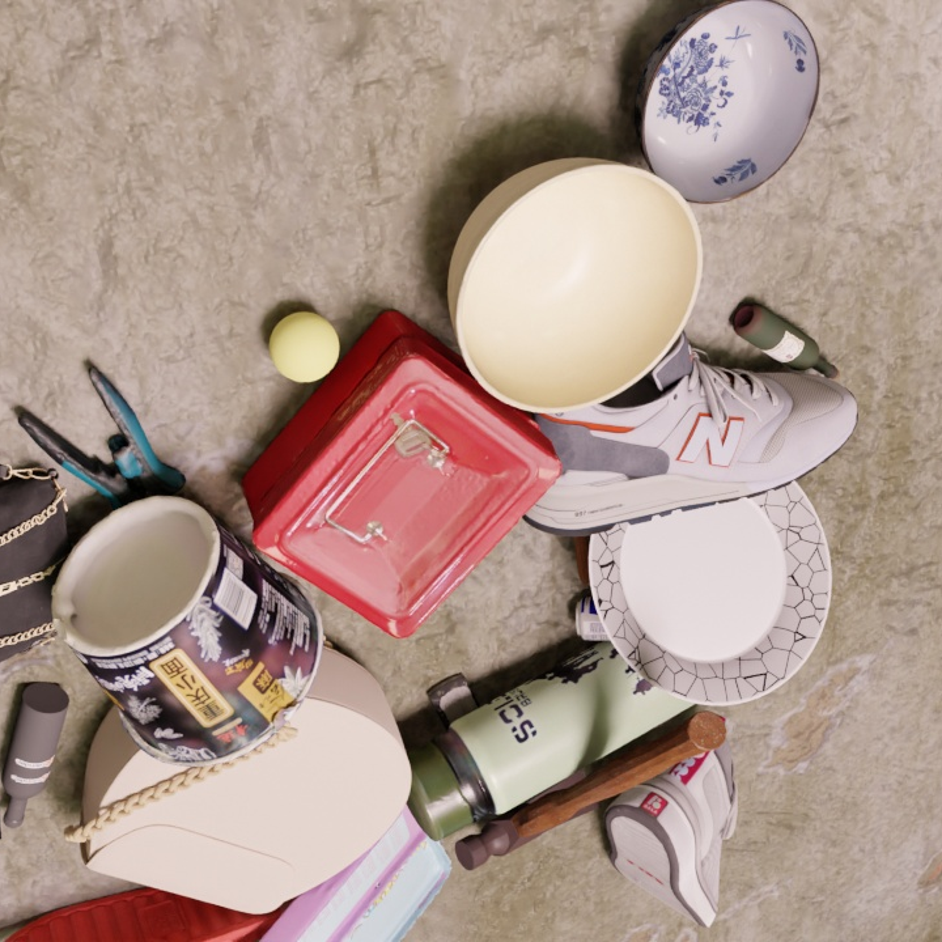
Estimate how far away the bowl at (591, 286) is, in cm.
69.6
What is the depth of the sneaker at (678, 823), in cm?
105.8
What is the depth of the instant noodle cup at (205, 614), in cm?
69.9
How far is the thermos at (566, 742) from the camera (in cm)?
90.5
